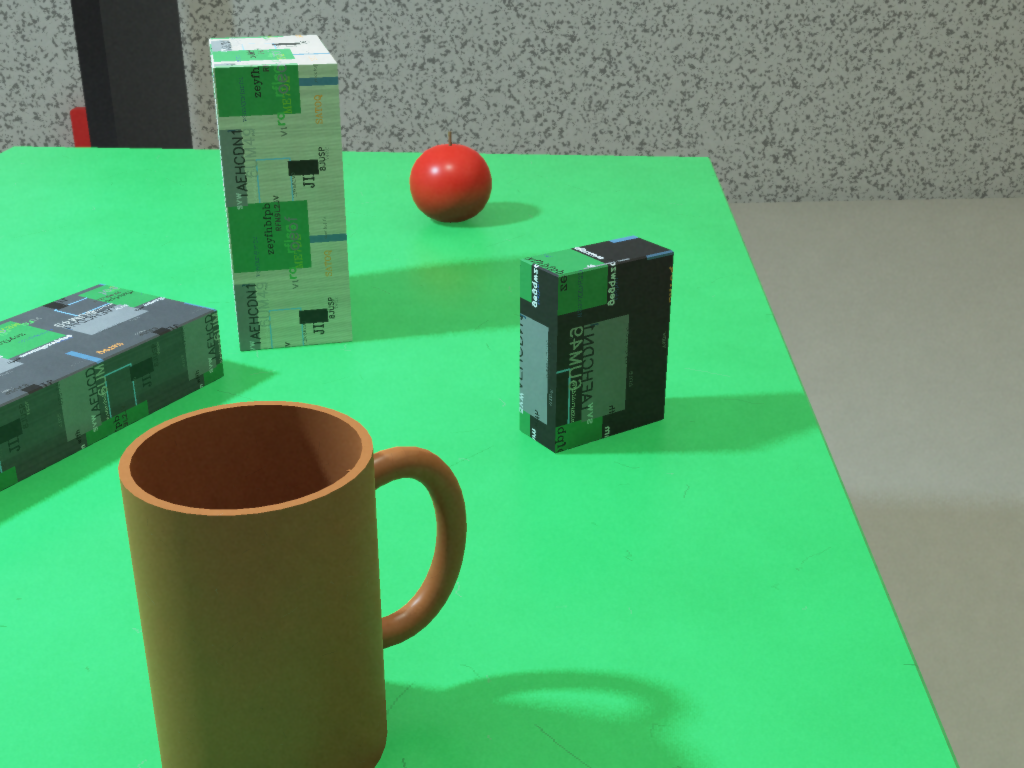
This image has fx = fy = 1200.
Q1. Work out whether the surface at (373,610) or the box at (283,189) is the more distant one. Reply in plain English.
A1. As for the surface at (373,610) and the box at (283,189), the farther away is the box at (283,189).

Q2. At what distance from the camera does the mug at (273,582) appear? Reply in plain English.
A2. The mug at (273,582) sits 0.313 m from the camera.

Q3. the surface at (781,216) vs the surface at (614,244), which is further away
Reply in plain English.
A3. Out of the surface at (781,216) and the surface at (614,244), the one further from the camera is the surface at (781,216).

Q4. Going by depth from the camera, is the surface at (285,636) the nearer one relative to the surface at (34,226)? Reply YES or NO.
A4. YES

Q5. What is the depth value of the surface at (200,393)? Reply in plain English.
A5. The surface at (200,393) lies at roughly 0.615 m from the camera.

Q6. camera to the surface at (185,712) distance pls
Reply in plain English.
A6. From the lens, the surface at (185,712) is about 0.333 m away.

